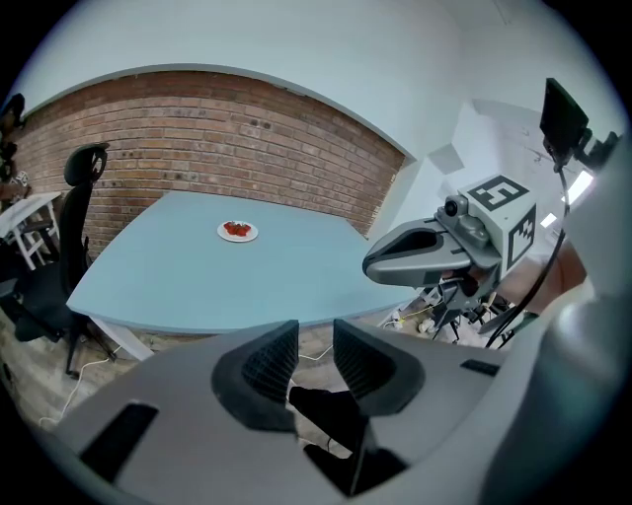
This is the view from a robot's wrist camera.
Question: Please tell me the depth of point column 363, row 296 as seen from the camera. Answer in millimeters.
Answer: Its depth is about 454 millimeters.

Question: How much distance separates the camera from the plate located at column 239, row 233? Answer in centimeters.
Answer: I'd say 49.7 centimeters.

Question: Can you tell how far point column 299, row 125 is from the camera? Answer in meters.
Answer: Point column 299, row 125 sits about 0.666 meters away.

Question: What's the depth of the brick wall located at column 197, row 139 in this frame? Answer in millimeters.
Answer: That's 518 millimeters.

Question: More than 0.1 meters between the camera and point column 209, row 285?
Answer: yes

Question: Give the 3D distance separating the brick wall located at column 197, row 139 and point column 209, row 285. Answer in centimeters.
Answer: Best guess: 74.7 centimeters.

